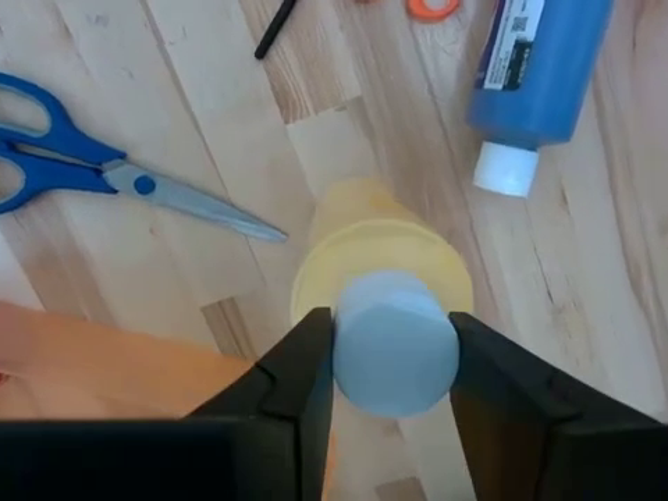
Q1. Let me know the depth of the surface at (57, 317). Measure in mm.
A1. 277 mm

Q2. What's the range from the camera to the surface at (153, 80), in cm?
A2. 24.3 cm

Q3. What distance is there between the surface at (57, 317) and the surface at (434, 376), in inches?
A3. 10.4 in

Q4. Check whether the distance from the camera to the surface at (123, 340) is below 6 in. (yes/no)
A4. no

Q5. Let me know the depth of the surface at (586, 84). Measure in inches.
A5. 7.6 in

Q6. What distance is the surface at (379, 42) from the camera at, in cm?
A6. 23.2 cm

